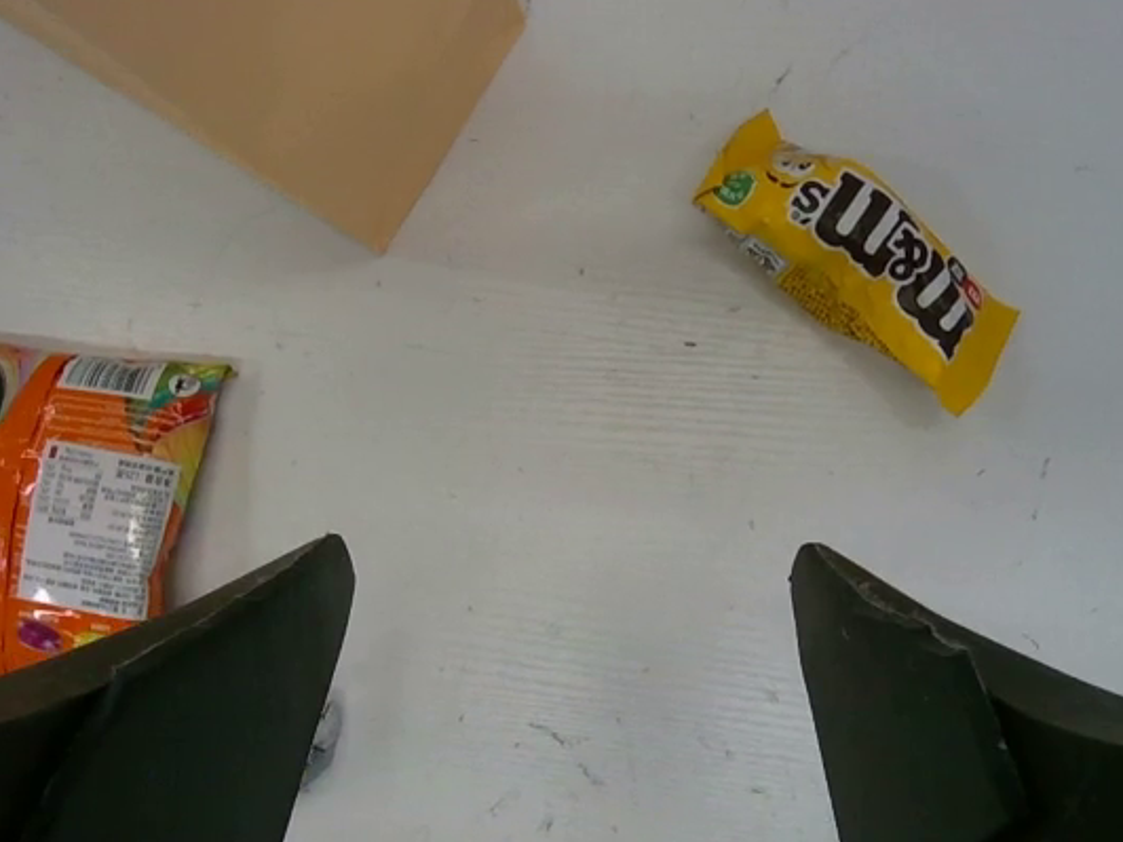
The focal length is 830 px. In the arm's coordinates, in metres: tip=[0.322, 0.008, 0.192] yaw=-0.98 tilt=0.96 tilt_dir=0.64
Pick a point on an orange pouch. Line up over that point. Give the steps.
Orange pouch: pixel (62, 452)
Spot straight below the gripper: (623, 543)
Error right in the image ≈ -0.207 m
Error up in the image ≈ 0.033 m
Image right, in the arm's axes = (cos(yaw), sin(yaw)) = (cos(-0.98), sin(-0.98)) = (0.557, -0.830)
Image up, in the arm's axes = (-sin(yaw), cos(yaw)) = (0.830, 0.557)
Move = error right · image right + error up · image up = -0.207 · (0.557, -0.830) + 0.033 · (0.830, 0.557) = (-0.088, 0.190) m
Target = tip + move = (0.322, 0.008) + (-0.088, 0.190) = (0.234, 0.198) m
Length of the move = √((-0.088)² + 0.190²) = 0.209 m
Lined up before the move (within 0.02 m)? 0.209 ≥ 0.02, so no
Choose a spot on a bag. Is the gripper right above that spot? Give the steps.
Bag: pixel (334, 68)
Spot straight below the gripper: (623, 543)
Error right in the image ≈ -0.084 m
Error up in the image ≈ 0.147 m
Image right, in the arm's axes = (cos(yaw), sin(yaw)) = (cos(-0.98), sin(-0.98)) = (0.557, -0.830)
Image up, in the arm's axes = (-sin(yaw), cos(yaw)) = (0.830, 0.557)
Move = error right · image right + error up · image up = -0.084 · (0.557, -0.830) + 0.147 · (0.830, 0.557) = (0.075, 0.152) m
Target = tip + move = (0.322, 0.008) + (0.075, 0.152) = (0.397, 0.160) m
Length of the move = √(0.075² + 0.152²) = 0.169 m
Lined up (within 0.02 m)? 0.169 ≥ 0.02, so no
